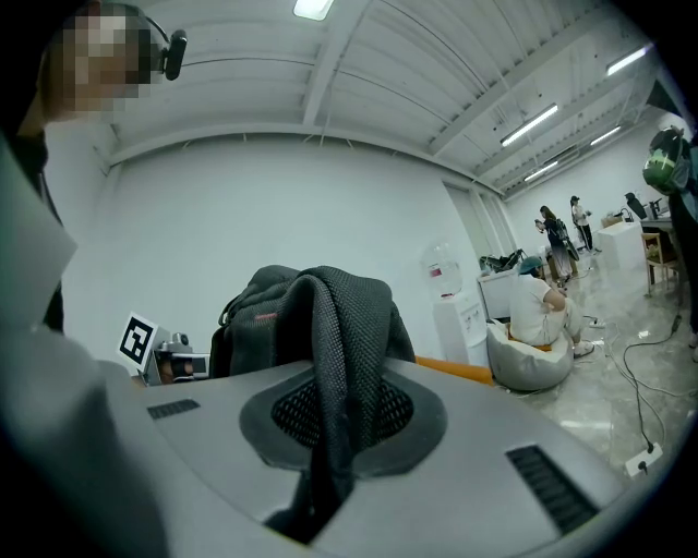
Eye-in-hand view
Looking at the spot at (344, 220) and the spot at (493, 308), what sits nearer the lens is the spot at (344, 220).
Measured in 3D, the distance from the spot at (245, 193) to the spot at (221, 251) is 473 mm.
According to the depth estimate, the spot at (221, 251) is 886 mm from the camera.
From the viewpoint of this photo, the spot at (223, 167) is 990 mm away.
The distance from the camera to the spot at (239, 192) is 1005 mm.
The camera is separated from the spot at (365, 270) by 1225 mm.
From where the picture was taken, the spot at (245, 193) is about 1024 mm away.
